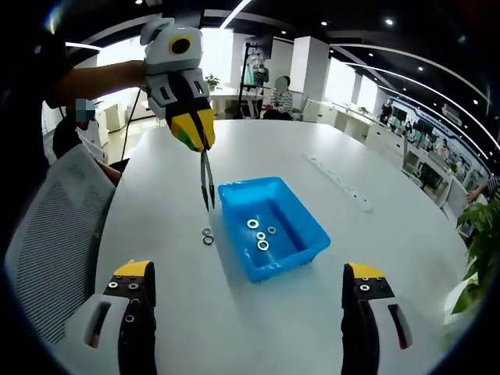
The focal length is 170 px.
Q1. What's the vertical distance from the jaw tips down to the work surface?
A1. 97 mm

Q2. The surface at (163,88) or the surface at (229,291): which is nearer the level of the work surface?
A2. The surface at (229,291)

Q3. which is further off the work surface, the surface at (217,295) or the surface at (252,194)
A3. The surface at (252,194)

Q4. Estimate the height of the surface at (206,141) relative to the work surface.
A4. 155 mm

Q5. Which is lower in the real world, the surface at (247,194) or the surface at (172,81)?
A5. The surface at (247,194)

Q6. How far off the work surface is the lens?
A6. 223 mm

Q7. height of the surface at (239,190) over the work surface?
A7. 38 mm

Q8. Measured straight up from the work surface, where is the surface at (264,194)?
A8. 19 mm

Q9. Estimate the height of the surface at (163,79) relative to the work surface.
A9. 228 mm

